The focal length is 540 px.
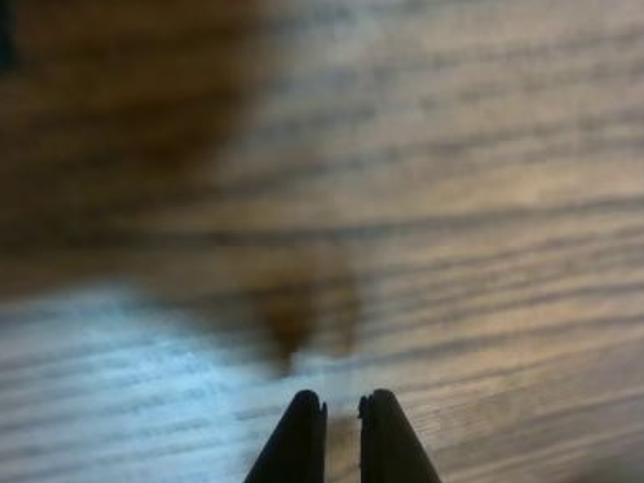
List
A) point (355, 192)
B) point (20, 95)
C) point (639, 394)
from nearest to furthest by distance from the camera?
point (20, 95) → point (355, 192) → point (639, 394)

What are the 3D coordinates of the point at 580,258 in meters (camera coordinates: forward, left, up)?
(0.110, -0.054, -0.004)

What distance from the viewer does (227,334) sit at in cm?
9.5

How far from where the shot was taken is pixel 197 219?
0.08 metres

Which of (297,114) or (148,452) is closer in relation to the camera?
(297,114)

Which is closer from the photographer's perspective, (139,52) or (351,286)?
(139,52)

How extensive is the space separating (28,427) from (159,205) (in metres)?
0.05

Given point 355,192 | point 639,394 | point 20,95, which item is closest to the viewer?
point 20,95

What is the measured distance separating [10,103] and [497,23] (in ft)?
0.22

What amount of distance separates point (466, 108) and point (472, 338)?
51 millimetres

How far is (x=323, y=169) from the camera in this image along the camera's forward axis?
8.4 centimetres

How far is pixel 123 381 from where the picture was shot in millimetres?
94

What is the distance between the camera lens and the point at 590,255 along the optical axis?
0.363 ft

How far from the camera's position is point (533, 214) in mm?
100

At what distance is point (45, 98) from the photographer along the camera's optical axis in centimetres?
6.8

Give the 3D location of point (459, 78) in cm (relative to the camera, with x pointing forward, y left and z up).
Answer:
(8.2, -2.1, 2.5)

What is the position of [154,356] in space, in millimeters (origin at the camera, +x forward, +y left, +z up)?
(93, 29, -20)

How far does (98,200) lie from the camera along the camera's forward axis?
3.02 inches

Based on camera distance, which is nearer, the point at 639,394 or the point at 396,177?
the point at 396,177

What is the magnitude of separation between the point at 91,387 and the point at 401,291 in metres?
0.06

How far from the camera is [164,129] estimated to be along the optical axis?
74mm

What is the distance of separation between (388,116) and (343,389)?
57 mm

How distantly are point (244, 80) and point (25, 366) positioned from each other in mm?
58
